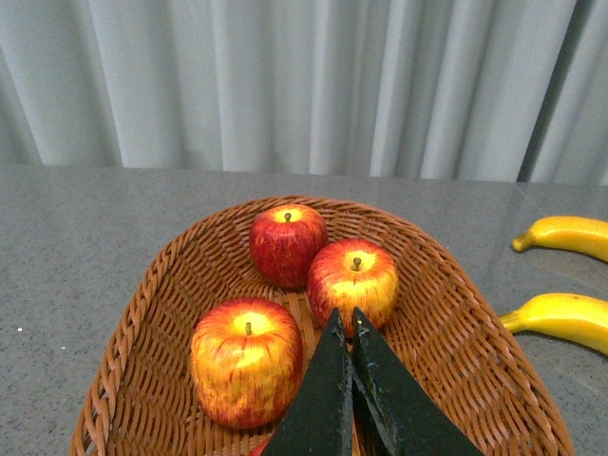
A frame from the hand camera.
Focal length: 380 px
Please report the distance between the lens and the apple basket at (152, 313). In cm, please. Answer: approx. 25.9 centimeters
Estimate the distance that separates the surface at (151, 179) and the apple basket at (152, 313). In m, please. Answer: approx. 0.380 meters
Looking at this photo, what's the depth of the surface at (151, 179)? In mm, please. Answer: approx. 587 millimeters
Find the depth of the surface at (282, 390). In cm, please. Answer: approx. 21.4 centimeters
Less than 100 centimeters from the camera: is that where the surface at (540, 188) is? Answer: yes
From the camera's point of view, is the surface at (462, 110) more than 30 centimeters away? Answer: yes
